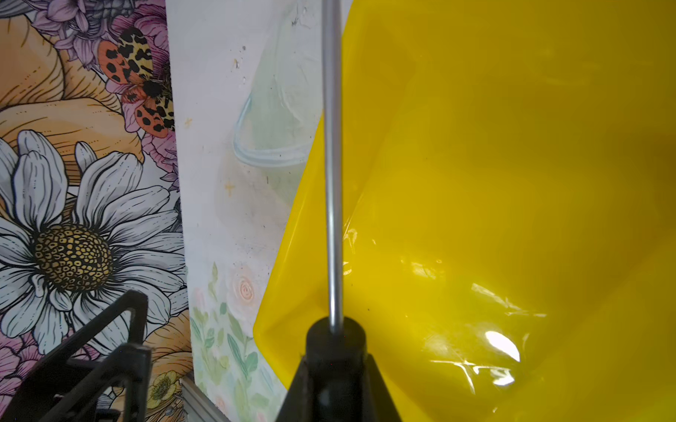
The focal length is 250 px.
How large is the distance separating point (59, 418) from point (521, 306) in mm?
259

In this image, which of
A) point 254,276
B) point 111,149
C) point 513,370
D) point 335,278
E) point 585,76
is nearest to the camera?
point 335,278

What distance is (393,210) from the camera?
0.644 feet

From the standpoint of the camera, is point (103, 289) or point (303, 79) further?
point (103, 289)

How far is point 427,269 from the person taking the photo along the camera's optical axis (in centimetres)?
18.7

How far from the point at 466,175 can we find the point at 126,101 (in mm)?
524

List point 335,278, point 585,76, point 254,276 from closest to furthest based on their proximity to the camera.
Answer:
point 335,278 < point 585,76 < point 254,276

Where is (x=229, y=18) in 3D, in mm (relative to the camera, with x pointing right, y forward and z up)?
(-127, 300, 210)

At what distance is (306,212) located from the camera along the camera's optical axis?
175mm

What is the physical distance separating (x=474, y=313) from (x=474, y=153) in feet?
0.333

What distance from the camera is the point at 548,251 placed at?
0.143m

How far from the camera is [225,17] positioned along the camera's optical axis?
30.6cm

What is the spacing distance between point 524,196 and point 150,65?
0.571 m

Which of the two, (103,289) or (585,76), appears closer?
(585,76)

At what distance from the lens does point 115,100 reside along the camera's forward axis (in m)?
0.408

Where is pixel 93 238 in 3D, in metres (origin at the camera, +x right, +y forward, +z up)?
(-0.388, 0.397, -0.041)

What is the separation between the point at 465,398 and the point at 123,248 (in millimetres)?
527

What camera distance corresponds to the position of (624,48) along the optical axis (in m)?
0.115

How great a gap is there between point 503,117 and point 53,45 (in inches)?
22.02

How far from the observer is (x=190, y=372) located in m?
0.526

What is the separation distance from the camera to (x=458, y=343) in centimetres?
17.9

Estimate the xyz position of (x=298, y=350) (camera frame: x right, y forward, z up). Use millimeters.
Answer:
(-34, 210, -112)

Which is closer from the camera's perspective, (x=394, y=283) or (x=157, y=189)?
(x=394, y=283)
